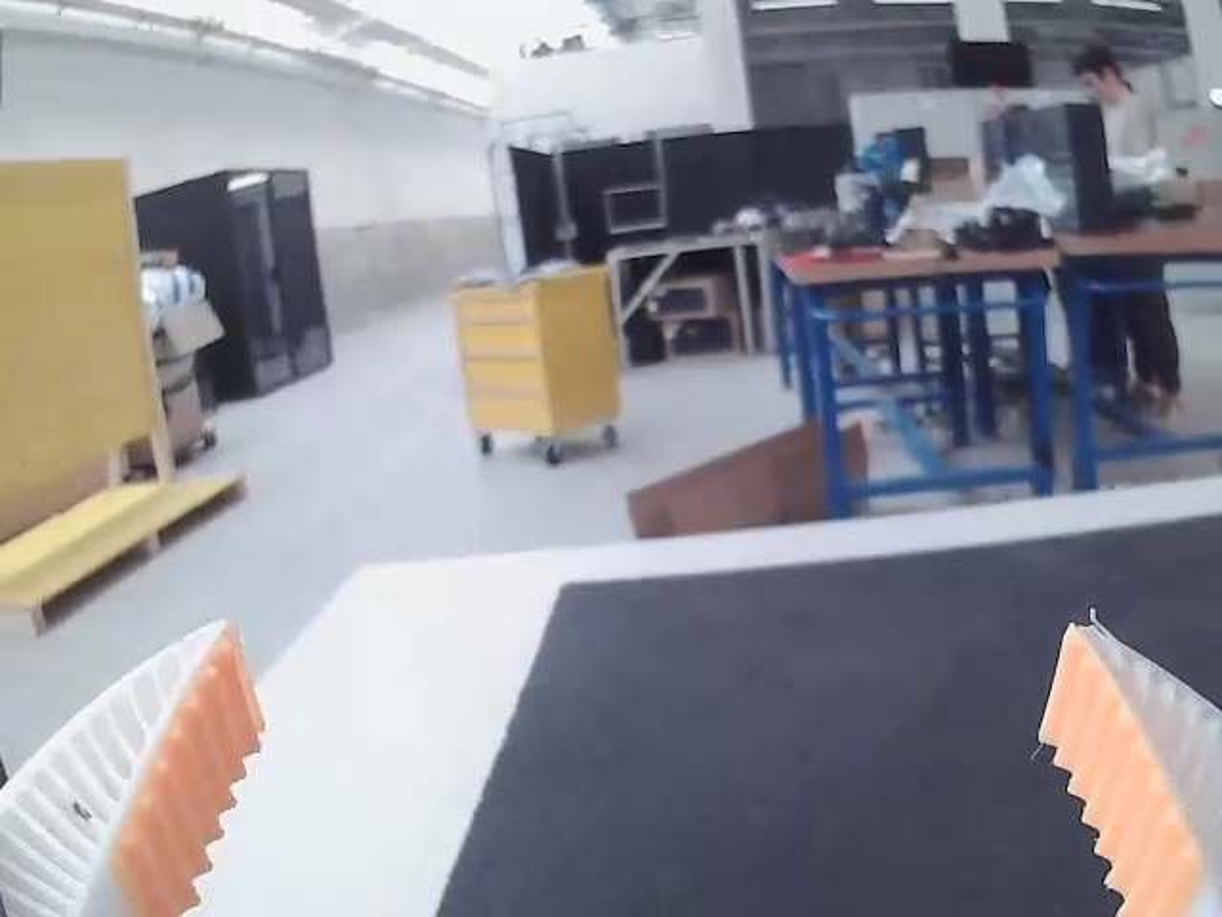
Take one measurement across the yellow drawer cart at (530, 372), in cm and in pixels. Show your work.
Actual size ≈ 76.4 cm
Opposite edges: (466, 382), (615, 359)
Size in pixels = √((615 − 466)² + (382 − 359)²) = 151 px
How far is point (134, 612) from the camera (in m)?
3.42
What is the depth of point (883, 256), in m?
2.97
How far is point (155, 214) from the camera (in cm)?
652.3
